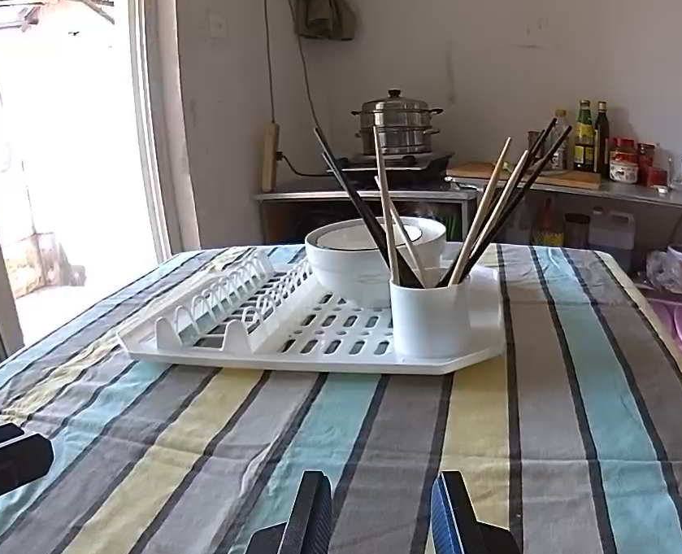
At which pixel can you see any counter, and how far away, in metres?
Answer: (624, 192), 1.22 m
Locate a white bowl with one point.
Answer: (343, 260)
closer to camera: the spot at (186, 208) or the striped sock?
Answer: I'd need a view that shows the striped sock, and this one doesn't.
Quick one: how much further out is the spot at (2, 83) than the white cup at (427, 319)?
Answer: 1.96 m
